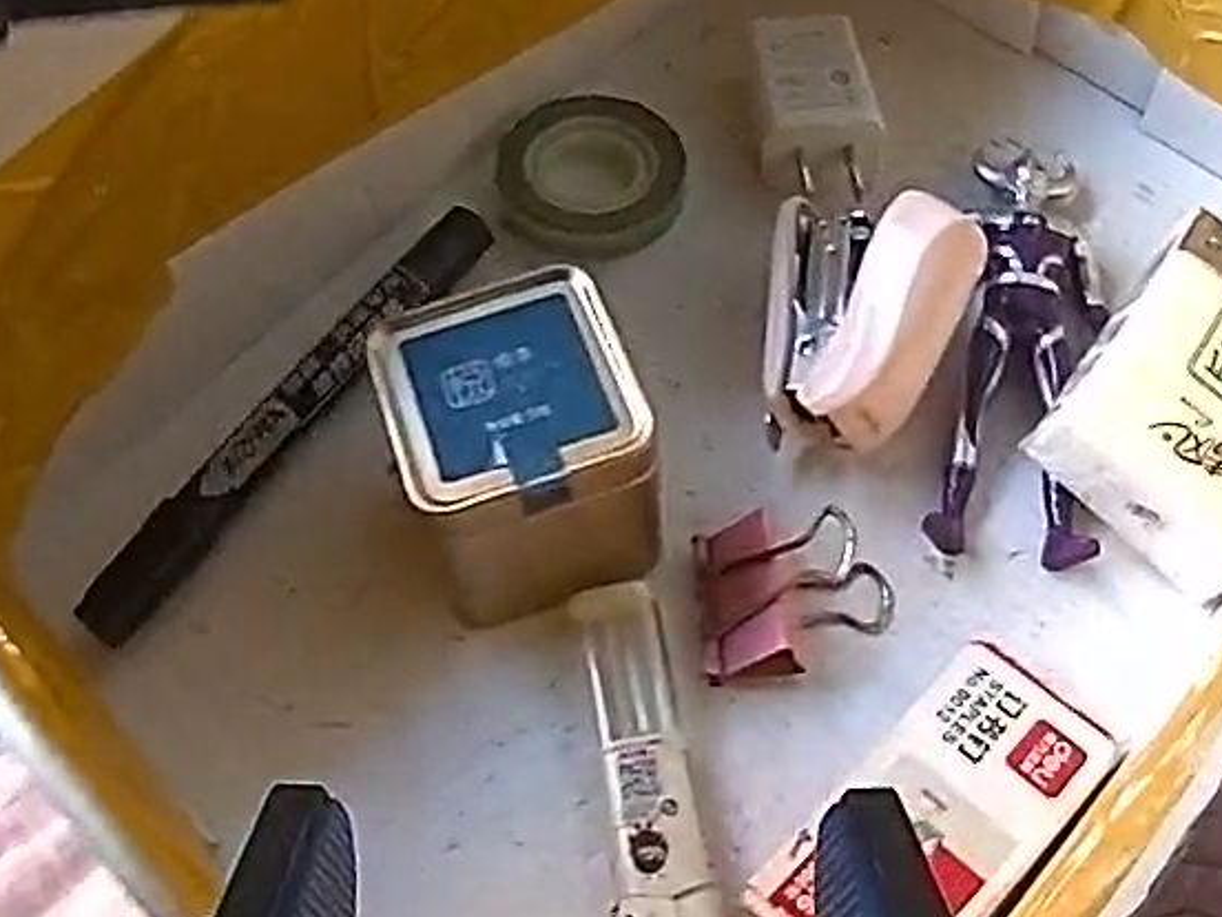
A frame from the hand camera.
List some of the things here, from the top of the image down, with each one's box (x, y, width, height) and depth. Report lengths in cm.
white power adapter: [750, 13, 136, 184]; 33.3 cm
green tape roll: [496, 95, 190, 164]; 34.3 cm
purple action figure: [923, 140, 182, 431]; 30.2 cm
pink stapler: [788, 190, 199, 262]; 28.5 cm
black marker pen: [75, 206, 416, 443]; 29.7 cm
beige square tin: [367, 266, 295, 363]; 25.5 cm
pink binder clip: [693, 505, 201, 179]; 28.1 cm

